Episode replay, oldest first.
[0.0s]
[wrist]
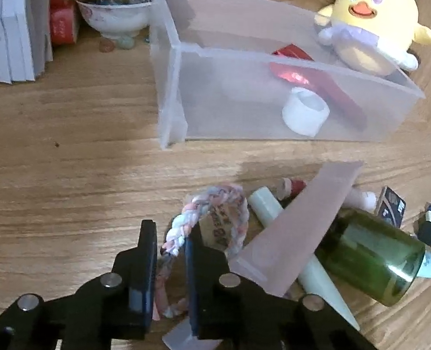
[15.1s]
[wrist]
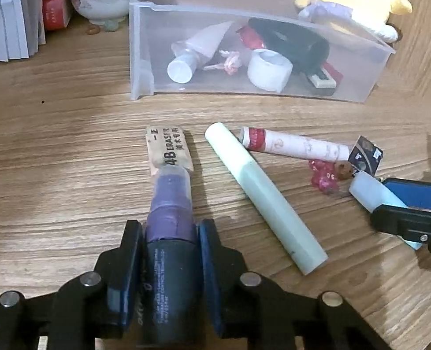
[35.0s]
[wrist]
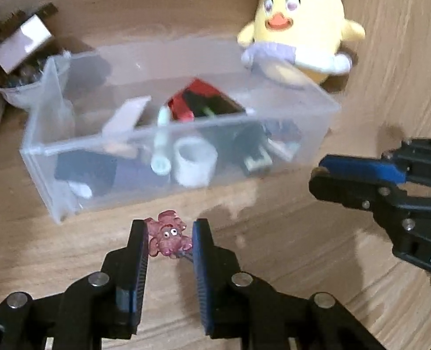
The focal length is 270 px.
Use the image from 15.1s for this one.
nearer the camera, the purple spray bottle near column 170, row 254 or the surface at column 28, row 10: the purple spray bottle near column 170, row 254
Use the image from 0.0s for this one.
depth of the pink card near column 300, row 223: 130mm
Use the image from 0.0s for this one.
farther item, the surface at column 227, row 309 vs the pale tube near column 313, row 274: the pale tube near column 313, row 274
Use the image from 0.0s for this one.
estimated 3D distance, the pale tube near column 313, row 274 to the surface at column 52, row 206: 154mm
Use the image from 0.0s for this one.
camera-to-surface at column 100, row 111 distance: 197mm
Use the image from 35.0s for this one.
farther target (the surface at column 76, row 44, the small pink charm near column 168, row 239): the surface at column 76, row 44
